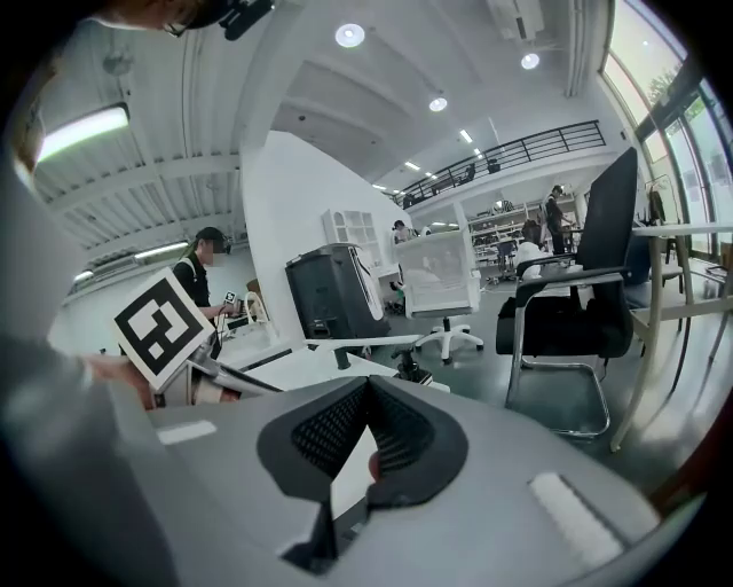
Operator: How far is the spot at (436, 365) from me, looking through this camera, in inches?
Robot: 42.9
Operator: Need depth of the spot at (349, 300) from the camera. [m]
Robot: 1.426
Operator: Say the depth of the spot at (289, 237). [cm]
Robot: 220.7
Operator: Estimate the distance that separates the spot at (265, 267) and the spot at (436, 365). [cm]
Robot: 158.8
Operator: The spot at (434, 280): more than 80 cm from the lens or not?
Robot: yep
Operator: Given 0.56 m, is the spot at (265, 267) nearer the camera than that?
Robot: nope
